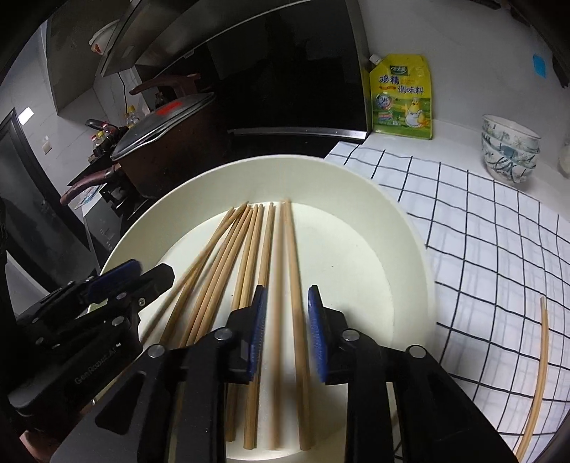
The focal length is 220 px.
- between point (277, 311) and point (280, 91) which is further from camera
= point (280, 91)
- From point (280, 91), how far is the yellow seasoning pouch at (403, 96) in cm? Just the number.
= 25.6
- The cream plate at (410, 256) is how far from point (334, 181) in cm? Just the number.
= 10.1
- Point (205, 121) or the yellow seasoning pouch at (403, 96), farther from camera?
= yellow seasoning pouch at (403, 96)
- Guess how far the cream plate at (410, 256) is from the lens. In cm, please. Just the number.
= 12.1
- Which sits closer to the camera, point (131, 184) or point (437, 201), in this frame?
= point (437, 201)
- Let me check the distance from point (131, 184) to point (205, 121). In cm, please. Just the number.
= 48.4
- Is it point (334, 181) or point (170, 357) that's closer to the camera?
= point (170, 357)
